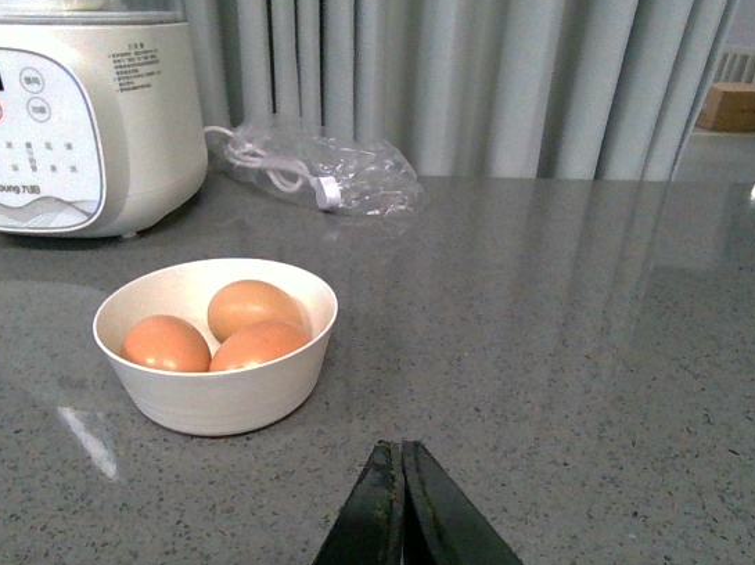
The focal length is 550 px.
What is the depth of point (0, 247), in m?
0.463
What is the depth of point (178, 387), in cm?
23.1
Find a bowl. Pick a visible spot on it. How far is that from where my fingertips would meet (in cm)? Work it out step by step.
Where the fingertips would meet: pixel (384, 455), depth ≈ 10.0 cm
Bowl: pixel (240, 400), depth ≈ 24.2 cm
Forward = object depth - fingertip depth = 24.2 - 10.0 = 14.2 cm
Right of the fingertips ≈ -5.2 cm
Down from the fingertips ≈ 0.8 cm
Distance = √(forward² + right² + down²) = √(14.2² + (-5.2)² + 0.8²) = 15.1 cm
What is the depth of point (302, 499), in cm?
23.2
